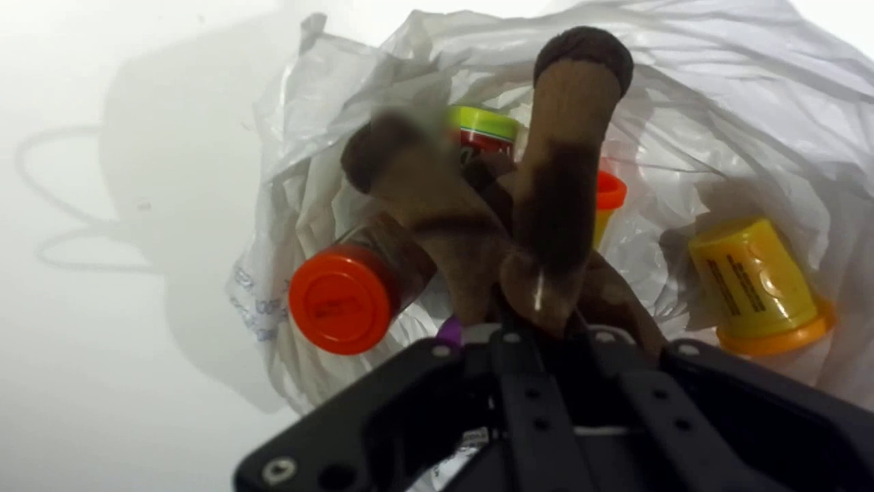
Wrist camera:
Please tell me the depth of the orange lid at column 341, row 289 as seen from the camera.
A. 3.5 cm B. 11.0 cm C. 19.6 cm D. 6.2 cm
C.
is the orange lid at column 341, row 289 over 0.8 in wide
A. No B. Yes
B.
